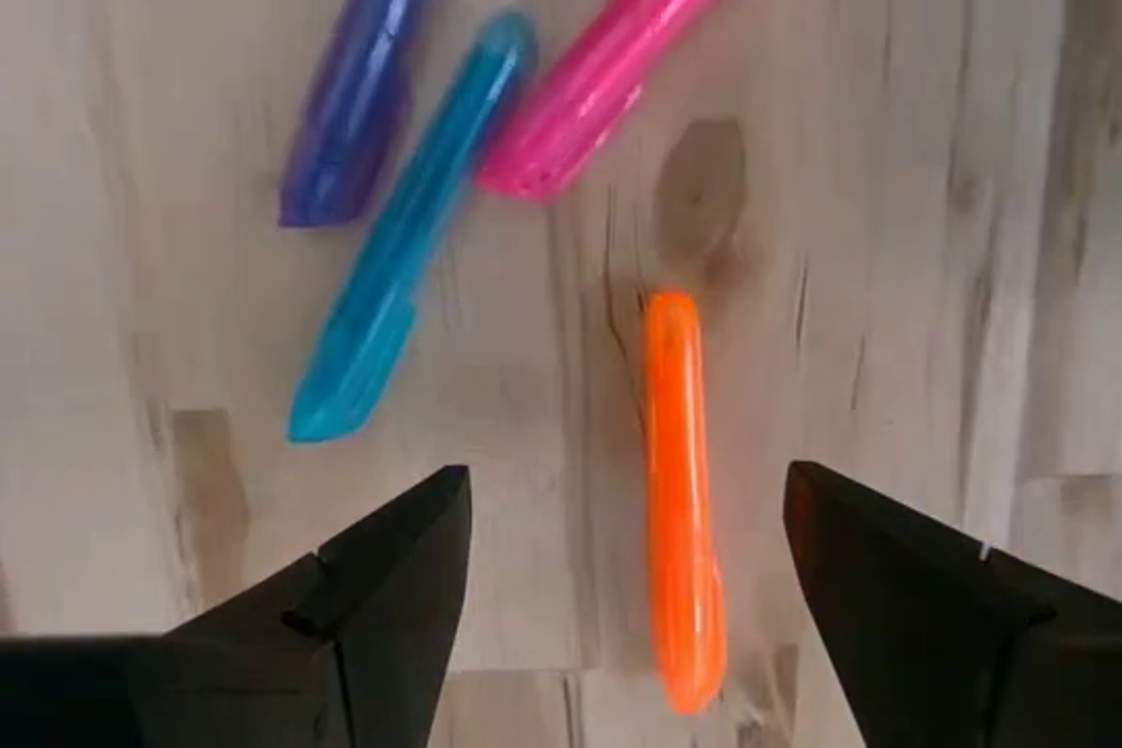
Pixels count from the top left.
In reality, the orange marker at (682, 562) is 1.2 centimetres wide.
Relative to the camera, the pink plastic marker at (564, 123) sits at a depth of 11.9 centimetres.
